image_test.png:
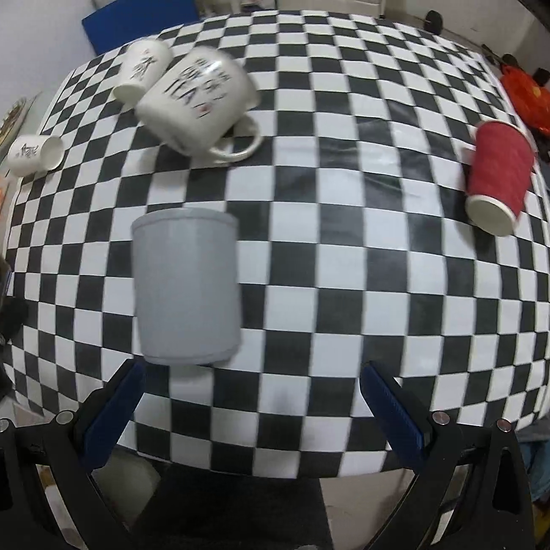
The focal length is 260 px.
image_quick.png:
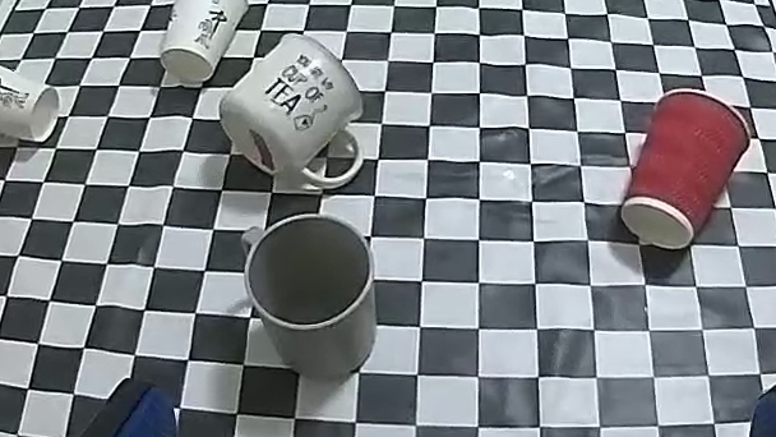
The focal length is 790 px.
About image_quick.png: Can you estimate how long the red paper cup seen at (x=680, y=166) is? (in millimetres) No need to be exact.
Somewhere around 135 millimetres.
